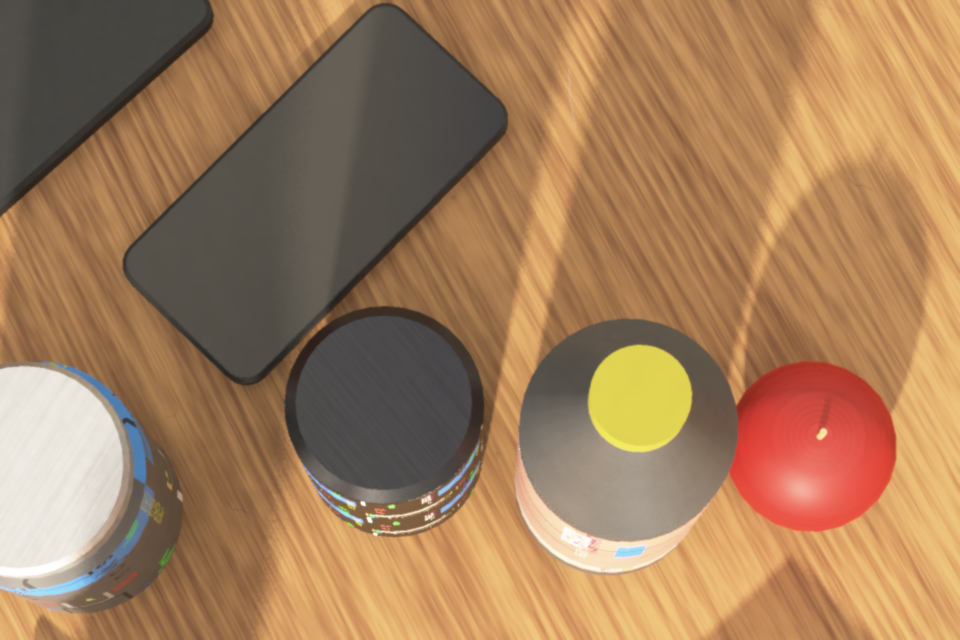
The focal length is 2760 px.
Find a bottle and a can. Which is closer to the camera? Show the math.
Bottle: pixel (622, 445), depth ≈ 81.4 cm
Can: pixel (387, 420), depth ≈ 90.8 cm
Compare the depths: 81.4 < 90.8
Answer: bottle
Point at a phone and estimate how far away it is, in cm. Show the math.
Position in the image: (315, 193)
Endpoints: (178, 330), (452, 56)
Size in pixels = sqrt((452 - 178)^2 + (330 - 56)^2) = 387 px
True size ≈ 14.7 cm
Depth = focal length * true size / size in pixels = 2760 * 14.7 / 387 = 104.8 cm
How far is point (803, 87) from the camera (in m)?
1.053
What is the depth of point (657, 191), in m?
1.046
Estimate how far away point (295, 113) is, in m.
1.043
